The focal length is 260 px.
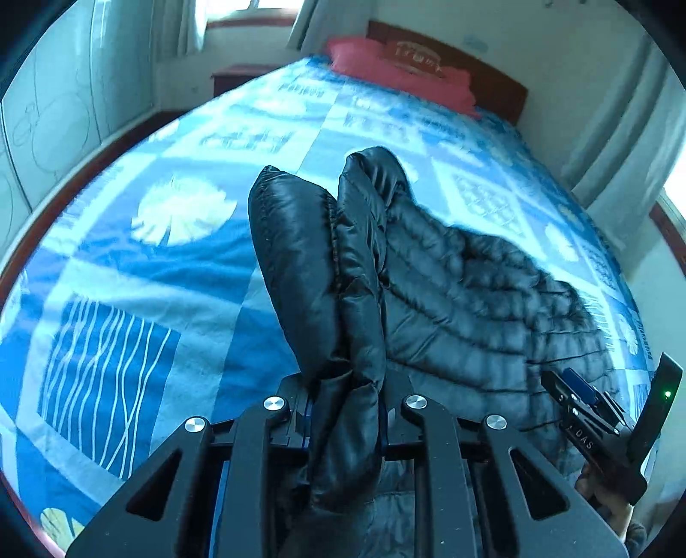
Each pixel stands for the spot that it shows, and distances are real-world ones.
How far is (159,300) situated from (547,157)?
164.6 cm

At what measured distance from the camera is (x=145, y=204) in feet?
0.86

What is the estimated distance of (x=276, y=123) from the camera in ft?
1.54

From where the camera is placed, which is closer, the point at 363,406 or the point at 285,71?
the point at 363,406

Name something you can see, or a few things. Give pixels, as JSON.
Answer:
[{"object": "white wardrobe", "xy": [52, 107]}]

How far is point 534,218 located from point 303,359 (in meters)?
0.69

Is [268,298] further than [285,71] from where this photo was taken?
No

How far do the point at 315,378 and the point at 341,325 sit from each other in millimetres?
23

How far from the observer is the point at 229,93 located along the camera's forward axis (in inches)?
22.30

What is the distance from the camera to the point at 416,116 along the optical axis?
2.404 feet

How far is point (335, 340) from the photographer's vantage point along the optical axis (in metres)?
0.10

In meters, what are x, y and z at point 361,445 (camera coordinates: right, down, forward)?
(0.005, 0.052, 0.075)

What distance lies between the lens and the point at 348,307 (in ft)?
0.34

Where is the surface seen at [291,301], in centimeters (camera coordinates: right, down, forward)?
(-2.2, 0.5, 10.7)

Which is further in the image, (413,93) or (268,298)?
(413,93)

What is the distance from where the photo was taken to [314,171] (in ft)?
1.24

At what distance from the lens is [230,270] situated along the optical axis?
24.5cm

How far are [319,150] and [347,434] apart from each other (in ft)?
1.51
